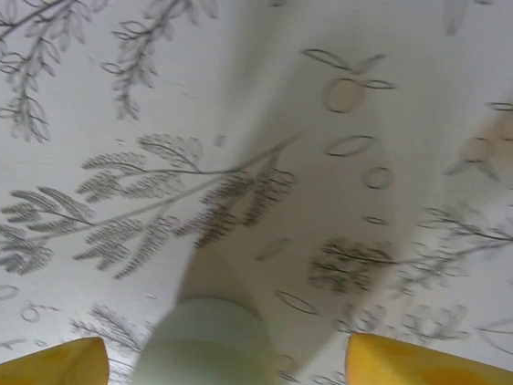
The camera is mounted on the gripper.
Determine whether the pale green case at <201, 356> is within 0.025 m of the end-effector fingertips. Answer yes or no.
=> yes
